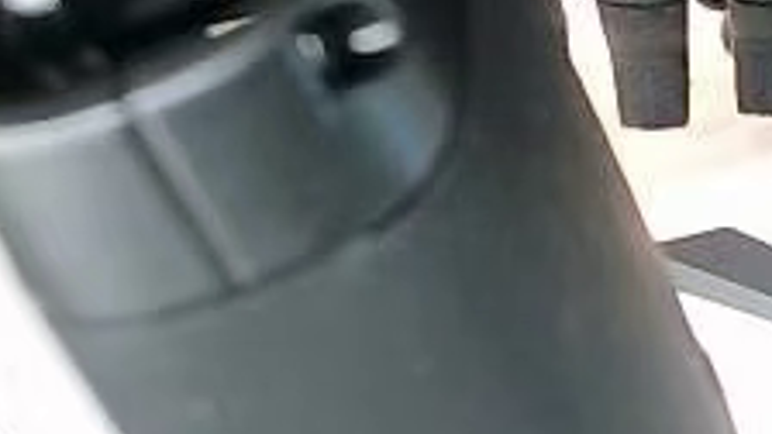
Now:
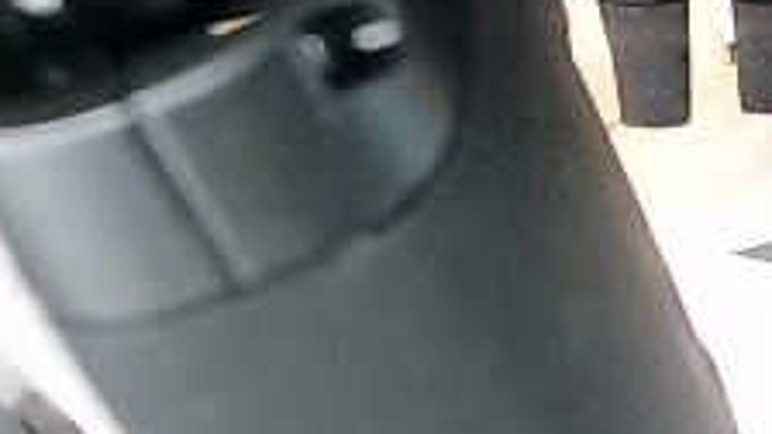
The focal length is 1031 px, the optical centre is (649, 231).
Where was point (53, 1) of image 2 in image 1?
on the gripper
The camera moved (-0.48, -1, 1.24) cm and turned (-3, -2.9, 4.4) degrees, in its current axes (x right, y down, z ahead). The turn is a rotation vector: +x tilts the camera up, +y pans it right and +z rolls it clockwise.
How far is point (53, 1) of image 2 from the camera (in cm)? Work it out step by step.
In image 1: it moves with the camera, so can't triangulate
Estimated depth ≈ 5.1 cm
